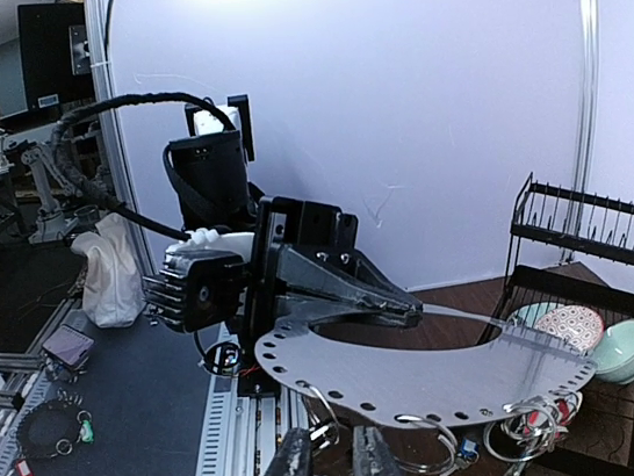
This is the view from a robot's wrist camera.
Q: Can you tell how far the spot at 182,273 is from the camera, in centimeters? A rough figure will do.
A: ~16 centimeters
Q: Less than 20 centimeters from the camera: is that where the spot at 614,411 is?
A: no
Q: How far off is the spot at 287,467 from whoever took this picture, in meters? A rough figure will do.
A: ~0.07 meters
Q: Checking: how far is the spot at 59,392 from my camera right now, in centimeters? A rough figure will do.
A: ~58 centimeters
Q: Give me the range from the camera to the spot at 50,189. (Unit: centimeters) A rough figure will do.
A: ~113 centimeters
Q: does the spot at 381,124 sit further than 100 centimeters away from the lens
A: no
